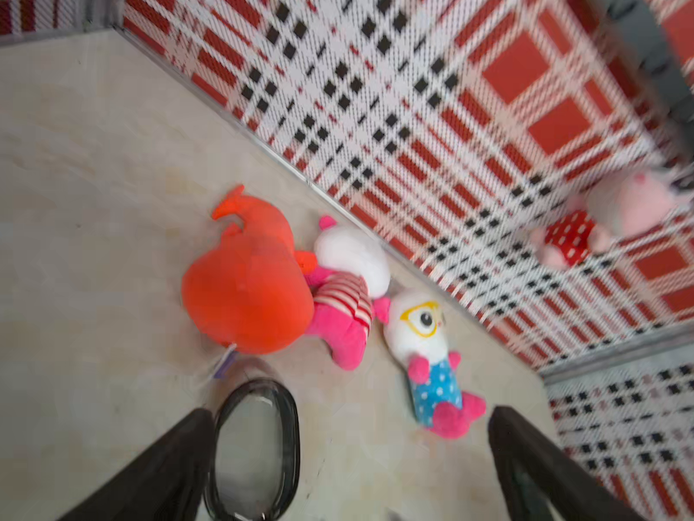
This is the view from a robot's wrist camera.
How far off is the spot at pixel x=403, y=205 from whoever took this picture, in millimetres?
606mm
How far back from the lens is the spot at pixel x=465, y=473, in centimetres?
42.6cm
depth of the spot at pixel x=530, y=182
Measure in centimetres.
52.0cm
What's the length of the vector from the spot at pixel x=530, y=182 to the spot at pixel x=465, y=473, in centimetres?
45.9cm
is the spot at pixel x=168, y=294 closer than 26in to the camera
yes
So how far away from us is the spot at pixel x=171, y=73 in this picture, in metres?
0.493m
